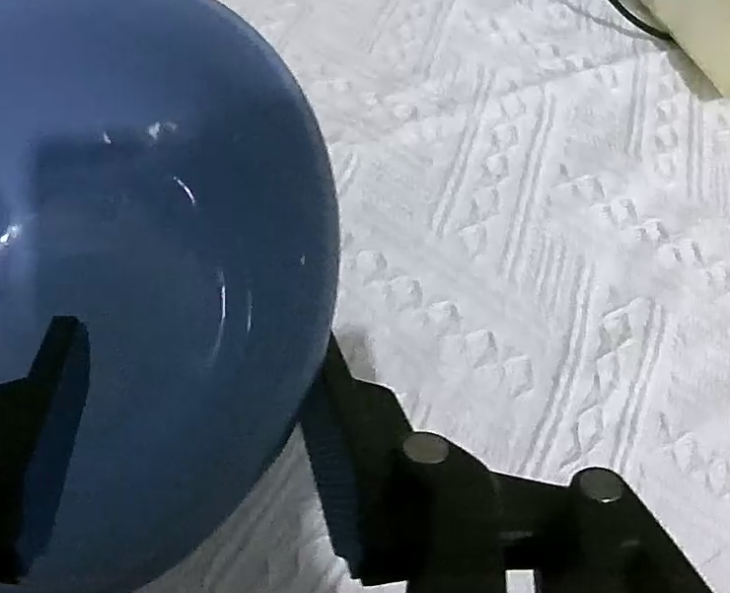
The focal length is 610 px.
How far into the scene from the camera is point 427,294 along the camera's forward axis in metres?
0.214

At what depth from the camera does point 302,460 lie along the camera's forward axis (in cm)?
18.8

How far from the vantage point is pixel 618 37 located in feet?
0.885

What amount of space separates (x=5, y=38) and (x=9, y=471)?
137mm

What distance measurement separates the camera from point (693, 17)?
23.8cm

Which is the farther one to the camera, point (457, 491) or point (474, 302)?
point (474, 302)

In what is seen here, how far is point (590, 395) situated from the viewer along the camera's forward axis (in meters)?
0.194

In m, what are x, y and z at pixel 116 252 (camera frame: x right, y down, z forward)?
(-0.077, -0.013, 0.179)

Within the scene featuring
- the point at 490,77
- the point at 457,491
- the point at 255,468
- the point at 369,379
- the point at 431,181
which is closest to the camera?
the point at 457,491

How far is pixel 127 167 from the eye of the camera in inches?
6.81

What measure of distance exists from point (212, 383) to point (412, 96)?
0.161 m

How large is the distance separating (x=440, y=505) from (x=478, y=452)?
0.114m

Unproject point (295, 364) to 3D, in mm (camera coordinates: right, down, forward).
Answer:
(-12, 13, 111)

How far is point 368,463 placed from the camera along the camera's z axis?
3.47 inches

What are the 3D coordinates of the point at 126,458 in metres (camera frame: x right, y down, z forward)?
(-0.062, 0.047, 0.156)

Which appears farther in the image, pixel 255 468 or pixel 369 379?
pixel 369 379

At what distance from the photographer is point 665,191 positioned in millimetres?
227

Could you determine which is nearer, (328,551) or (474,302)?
(328,551)

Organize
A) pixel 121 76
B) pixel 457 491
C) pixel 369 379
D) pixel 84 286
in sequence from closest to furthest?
1. pixel 457 491
2. pixel 121 76
3. pixel 84 286
4. pixel 369 379

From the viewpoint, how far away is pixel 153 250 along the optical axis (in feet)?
0.579

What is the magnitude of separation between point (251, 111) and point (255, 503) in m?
0.118

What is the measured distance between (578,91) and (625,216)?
6.8cm
